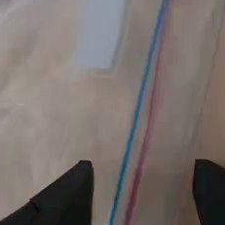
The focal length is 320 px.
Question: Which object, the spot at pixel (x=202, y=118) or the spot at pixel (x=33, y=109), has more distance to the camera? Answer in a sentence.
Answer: The more distant is the spot at pixel (x=33, y=109).

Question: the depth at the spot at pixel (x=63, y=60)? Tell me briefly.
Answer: Estimated at 15.3 cm.

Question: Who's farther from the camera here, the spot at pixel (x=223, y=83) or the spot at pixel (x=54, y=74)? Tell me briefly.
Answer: The spot at pixel (x=54, y=74).

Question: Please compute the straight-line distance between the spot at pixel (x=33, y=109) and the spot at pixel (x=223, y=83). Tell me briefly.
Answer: Roughly 9.5 cm.

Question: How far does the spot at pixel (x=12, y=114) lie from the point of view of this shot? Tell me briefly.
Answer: Looks like 17.0 cm.

